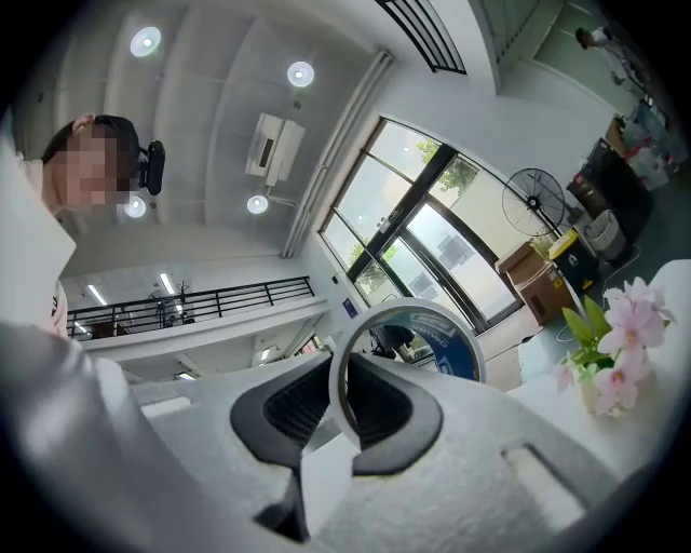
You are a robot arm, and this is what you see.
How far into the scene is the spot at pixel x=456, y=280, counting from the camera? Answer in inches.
94.8 inches
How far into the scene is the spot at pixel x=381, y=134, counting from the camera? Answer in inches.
117.1 inches
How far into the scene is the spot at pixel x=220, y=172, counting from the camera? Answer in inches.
130.0 inches
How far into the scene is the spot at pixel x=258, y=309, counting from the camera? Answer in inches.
137.5 inches
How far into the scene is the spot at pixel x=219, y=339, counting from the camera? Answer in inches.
107.5 inches
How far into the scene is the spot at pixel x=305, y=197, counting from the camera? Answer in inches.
157.9 inches
